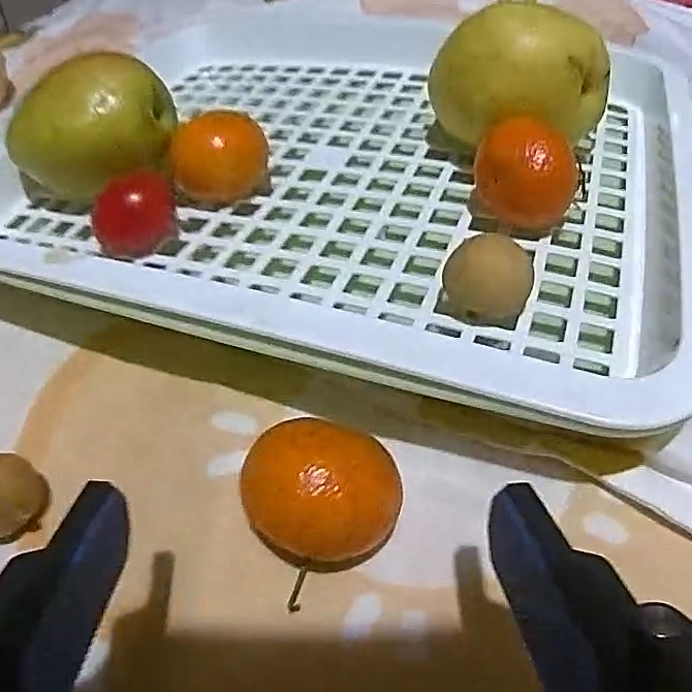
To get the large green fruit located at (97, 119) out of the picture by the longest sideways route, do I slide it right or left?
right

Sliding a ruler held flat across the picture from its top edge downward, which of the large green fruit located at (97, 119) or the orange located at (320, 492) does the ruler reach first?
the large green fruit

If the large green fruit located at (97, 119) and the orange located at (320, 492) traded places in a tray, with the orange located at (320, 492) moving to where the large green fruit located at (97, 119) is, which way in the image would the orange located at (320, 492) move, left or right?
left

In top-left-origin pixel coordinates, would checking whether the y of the large green fruit located at (97, 119) exceeds the y of the orange located at (320, 492) return true?
no

